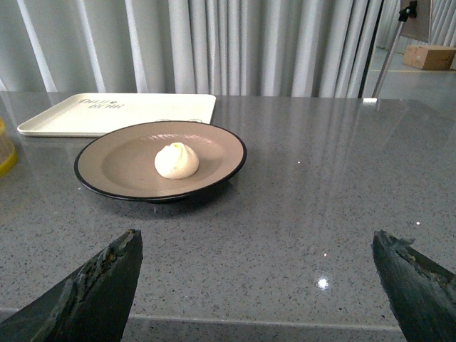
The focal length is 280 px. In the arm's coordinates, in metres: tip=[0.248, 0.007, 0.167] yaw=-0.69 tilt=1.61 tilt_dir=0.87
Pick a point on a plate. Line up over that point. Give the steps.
Plate: at (122, 164)
Spot straight below the gripper: below the picture
Offset right in the picture ≈ -0.157 m
Offset up in the picture ≈ 0.277 m
Picture right, in the arm's axes = (cos(yaw), sin(yaw)) = (cos(-0.69), sin(-0.69)) = (0.771, -0.637)
Picture up, in the arm's axes = (-sin(yaw), cos(yaw)) = (0.637, 0.771)
Move = offset right · picture right + offset up · picture up = -0.157 · (0.771, -0.637) + 0.277 · (0.637, 0.771) = (0.055, 0.314) m
Goal = tip + move = (0.248, 0.007) + (0.055, 0.314) = (0.303, 0.321) m
Length of the move = √(0.055² + 0.314²) = 0.319 m
Lined up already (within 0.02 m)? 0.319 ≥ 0.02, so no
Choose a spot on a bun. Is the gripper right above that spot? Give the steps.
Bun: at (177, 160)
Spot straight below the gripper: below the picture
Offset right in the picture ≈ -0.074 m
Offset up in the picture ≈ 0.246 m
Picture right, in the arm's axes = (cos(yaw), sin(yaw)) = (cos(-0.69), sin(-0.69)) = (0.771, -0.637)
Picture up, in the arm's axes = (-sin(yaw), cos(yaw)) = (0.637, 0.771)
Move = offset right · picture right + offset up · picture up = -0.074 · (0.771, -0.637) + 0.246 · (0.637, 0.771) = (0.100, 0.237) m
Goal = tip + move = (0.248, 0.007) + (0.100, 0.237) = (0.348, 0.244) m
Length of the move = √(0.100² + 0.237²) = 0.257 m
Lined up (within 0.02 m)? 0.257 ≥ 0.02, so no
